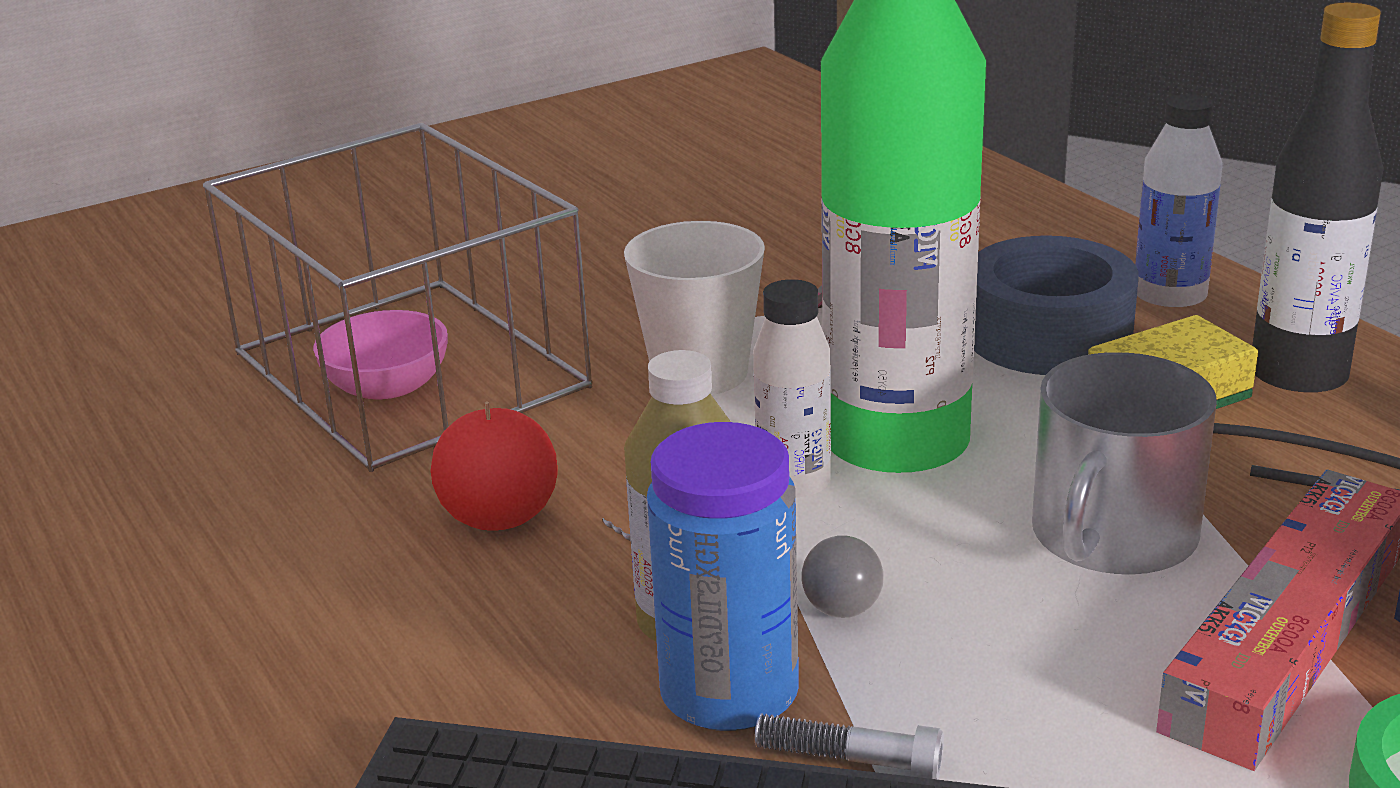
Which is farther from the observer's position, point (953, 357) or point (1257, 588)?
point (953, 357)

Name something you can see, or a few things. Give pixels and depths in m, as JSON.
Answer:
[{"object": "bowl", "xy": [383, 350], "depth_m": 1.140}, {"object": "cup", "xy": [700, 302], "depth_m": 1.045}]

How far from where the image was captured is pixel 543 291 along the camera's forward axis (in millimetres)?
1114

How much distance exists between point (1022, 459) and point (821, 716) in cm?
25.8

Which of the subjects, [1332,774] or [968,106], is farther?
[968,106]

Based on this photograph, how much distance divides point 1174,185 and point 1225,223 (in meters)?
2.06

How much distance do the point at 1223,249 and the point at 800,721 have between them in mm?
2396

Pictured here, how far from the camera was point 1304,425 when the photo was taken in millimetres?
1029

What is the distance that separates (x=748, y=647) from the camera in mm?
781

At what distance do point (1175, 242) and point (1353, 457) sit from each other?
213 mm

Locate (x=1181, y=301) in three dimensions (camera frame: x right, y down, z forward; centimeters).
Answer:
(32.6, -6.3, 116.7)

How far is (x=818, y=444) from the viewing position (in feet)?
3.19

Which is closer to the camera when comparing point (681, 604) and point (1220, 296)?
point (681, 604)

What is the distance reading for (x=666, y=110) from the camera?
60.76 inches

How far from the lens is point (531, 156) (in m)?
1.46

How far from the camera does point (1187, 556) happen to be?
3.003 ft

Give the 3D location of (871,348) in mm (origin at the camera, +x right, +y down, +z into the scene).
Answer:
(96, -25, 966)

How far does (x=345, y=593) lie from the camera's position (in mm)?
920
